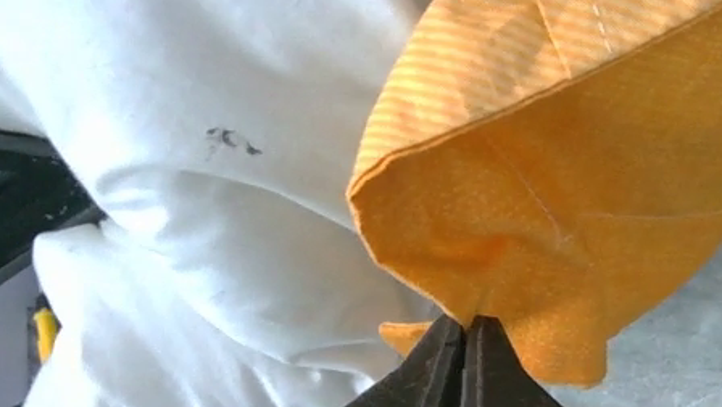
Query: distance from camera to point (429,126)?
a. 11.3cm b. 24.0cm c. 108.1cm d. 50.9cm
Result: a
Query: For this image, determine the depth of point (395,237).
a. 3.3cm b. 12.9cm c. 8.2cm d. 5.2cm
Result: b
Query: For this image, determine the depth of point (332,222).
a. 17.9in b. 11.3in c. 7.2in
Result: c
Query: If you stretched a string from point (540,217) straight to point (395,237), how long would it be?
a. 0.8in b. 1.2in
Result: b
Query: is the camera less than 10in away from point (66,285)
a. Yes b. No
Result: a
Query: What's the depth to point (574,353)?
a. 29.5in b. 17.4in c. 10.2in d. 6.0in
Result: d
